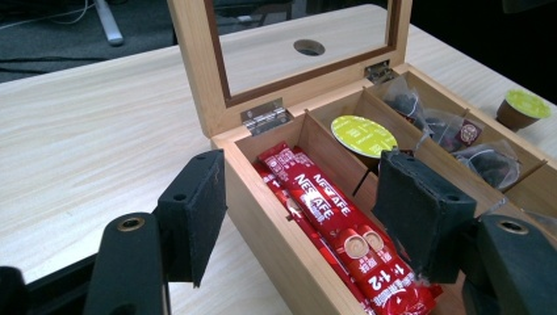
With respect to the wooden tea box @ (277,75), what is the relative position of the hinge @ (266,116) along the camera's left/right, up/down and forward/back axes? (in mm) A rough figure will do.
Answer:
9 millimeters to the left / 33 millimeters down / 4 millimeters back
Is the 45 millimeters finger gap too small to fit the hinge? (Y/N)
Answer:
N
